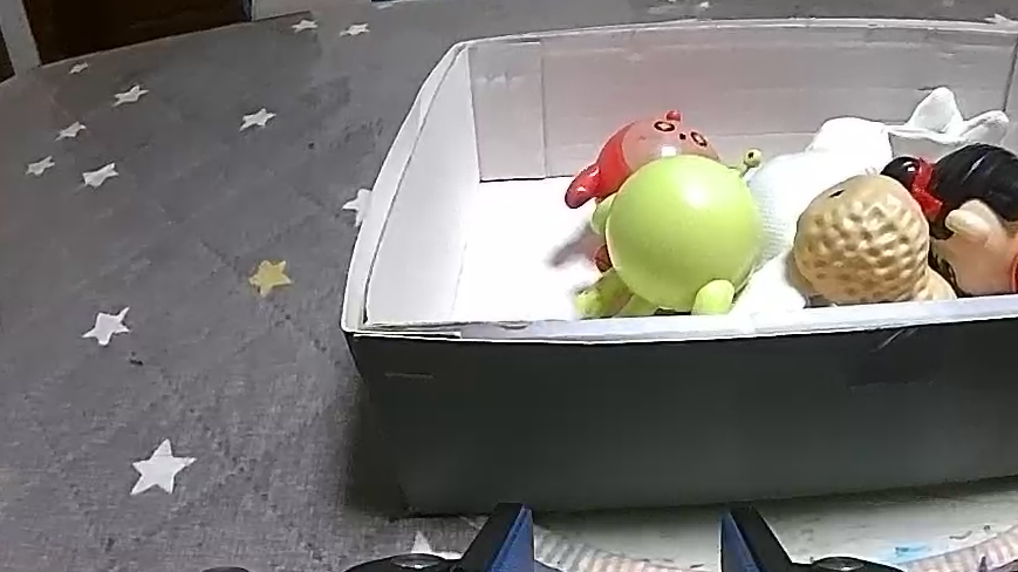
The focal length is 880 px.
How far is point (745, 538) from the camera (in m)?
0.119
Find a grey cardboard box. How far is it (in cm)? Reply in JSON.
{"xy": [535, 409], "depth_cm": 20.9}
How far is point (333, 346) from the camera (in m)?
0.298
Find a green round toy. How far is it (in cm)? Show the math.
Pixel: (678, 229)
Endpoints: (603, 236), (759, 233)
Size in the image = √((759 - 603)² + (236 - 233)²) = 156 px
Physical size ≈ 4.7 cm
Distance from the camera = focal length × physical size / size in the image = 880 × 4.7 / 156 = 26.5 cm
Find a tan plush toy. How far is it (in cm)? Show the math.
Pixel: (860, 245)
Endpoints: (795, 243), (928, 236)
Size in the image = √((928 - 795)² + (243 - 236)²) = 133 px
Physical size ≈ 3.9 cm
Distance from the camera = focal length × physical size / size in the image = 880 × 3.9 / 133 = 25.8 cm
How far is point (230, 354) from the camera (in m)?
0.296
